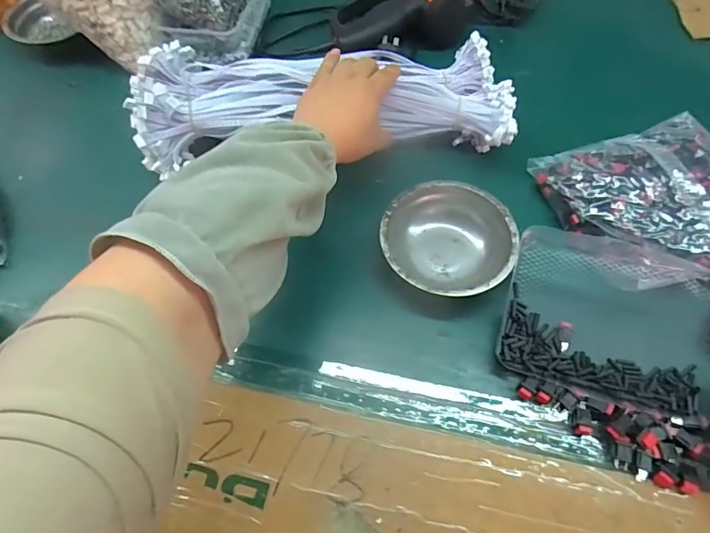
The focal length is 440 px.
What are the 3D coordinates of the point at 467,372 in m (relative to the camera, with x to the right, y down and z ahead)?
(0.101, 0.095, 0.398)

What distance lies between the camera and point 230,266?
262mm

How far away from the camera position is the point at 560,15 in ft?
2.072

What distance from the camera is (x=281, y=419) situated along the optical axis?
378mm

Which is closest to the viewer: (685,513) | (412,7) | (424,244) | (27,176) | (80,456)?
(80,456)

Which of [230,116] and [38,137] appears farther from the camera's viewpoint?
[38,137]

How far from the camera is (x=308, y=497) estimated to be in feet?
1.143

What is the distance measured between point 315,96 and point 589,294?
1.052ft

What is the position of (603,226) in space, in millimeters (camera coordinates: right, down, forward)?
(242, -39, 433)

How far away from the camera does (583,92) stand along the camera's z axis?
0.577 meters

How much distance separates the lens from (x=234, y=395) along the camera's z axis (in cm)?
39.0

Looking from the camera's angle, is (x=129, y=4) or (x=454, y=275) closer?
(x=454, y=275)

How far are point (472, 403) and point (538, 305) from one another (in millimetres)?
108

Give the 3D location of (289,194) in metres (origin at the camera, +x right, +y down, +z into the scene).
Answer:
(-0.043, -0.047, 0.292)

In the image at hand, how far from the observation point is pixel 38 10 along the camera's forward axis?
0.626m

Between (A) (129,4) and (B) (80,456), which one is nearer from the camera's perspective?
(B) (80,456)

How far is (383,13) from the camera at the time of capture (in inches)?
23.09

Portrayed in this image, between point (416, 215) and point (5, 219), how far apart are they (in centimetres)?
44.6

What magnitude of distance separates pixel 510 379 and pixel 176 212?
310 mm

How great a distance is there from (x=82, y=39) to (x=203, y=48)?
0.161 m

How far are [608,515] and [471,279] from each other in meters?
0.218

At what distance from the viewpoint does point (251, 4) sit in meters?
0.588

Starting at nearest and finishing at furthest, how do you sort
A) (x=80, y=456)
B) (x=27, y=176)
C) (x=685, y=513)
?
(x=80, y=456) → (x=685, y=513) → (x=27, y=176)
